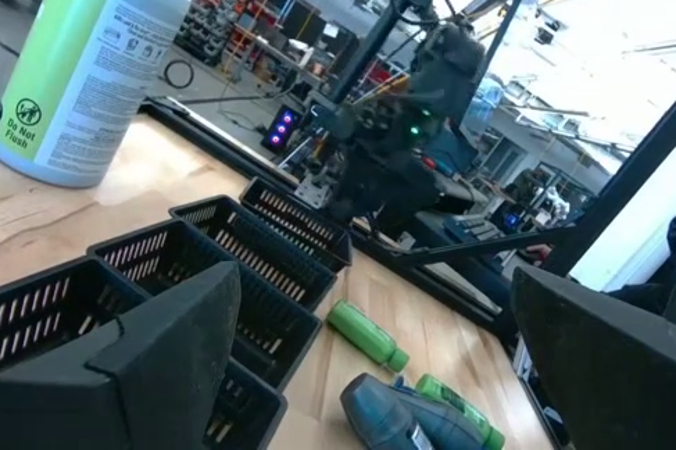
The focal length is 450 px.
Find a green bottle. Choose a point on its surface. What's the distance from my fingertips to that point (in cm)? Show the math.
Where the fingertips would meet: at (378, 283), depth ≈ 11.0 cm
Green bottle: at (371, 339), depth ≈ 49.6 cm
Forward = object depth − fingertip depth = 49.6 − 11.0 = 38.6 cm
Right of the fingertips ≈ 2.8 cm
Down from the fingertips ≈ 13.0 cm
Straight-line distance = √(forward² + right² + down²) = √(38.6² + 2.8² + 13.0²) = 40.8 cm
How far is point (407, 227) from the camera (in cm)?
107.8
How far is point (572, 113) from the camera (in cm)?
431.0
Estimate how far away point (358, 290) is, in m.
0.641
